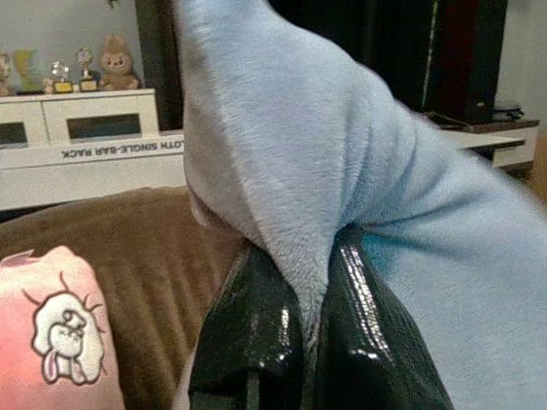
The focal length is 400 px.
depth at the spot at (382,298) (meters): 0.066
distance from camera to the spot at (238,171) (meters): 0.076
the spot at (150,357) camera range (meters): 0.542
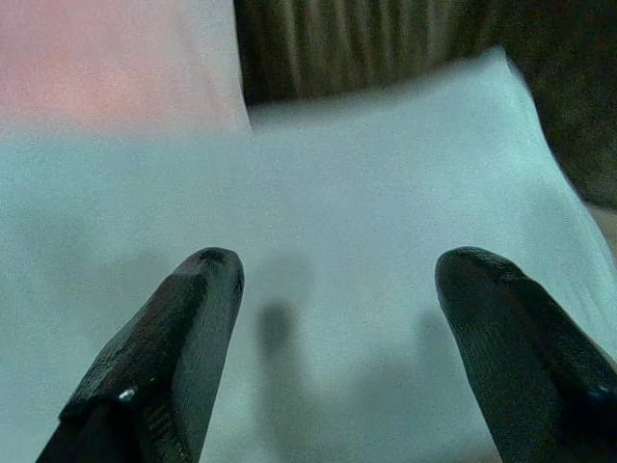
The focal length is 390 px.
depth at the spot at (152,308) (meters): 0.073
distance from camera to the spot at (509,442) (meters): 0.074
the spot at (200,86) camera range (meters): 0.306
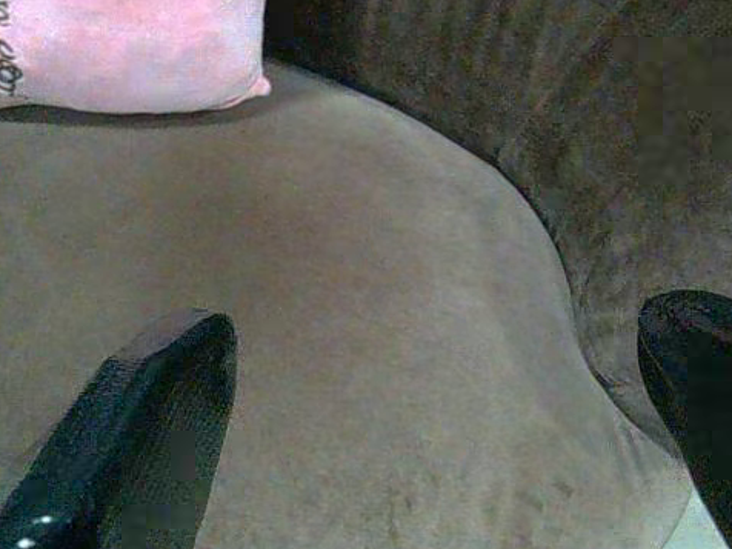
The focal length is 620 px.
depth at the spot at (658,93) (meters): 0.448
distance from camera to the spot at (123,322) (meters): 0.427
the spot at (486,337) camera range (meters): 0.484
